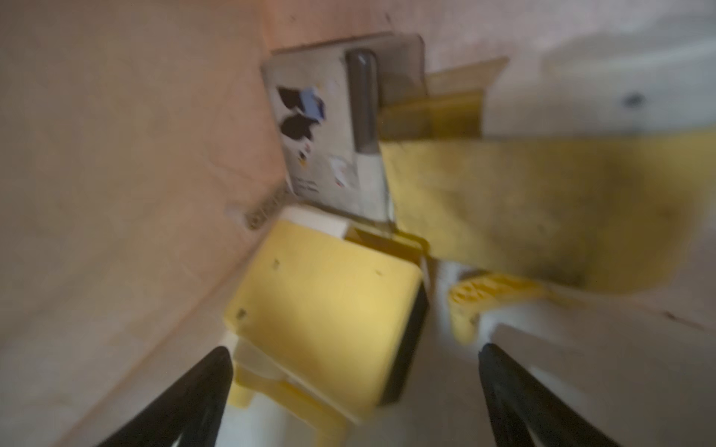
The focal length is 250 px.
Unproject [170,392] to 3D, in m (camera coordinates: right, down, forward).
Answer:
(-0.052, 0.045, 0.070)

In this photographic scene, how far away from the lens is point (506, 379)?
0.080 metres

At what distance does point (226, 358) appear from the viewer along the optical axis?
0.093 metres

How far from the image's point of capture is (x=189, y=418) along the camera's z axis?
0.074 metres

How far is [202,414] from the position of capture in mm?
82

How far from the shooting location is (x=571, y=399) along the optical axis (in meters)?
0.094

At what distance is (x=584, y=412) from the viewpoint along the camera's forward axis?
91 millimetres

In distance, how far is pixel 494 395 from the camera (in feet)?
0.285

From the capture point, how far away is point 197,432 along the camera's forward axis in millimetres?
80

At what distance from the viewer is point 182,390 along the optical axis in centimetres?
7.2

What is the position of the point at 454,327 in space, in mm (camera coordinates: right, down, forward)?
(47, 46, 116)
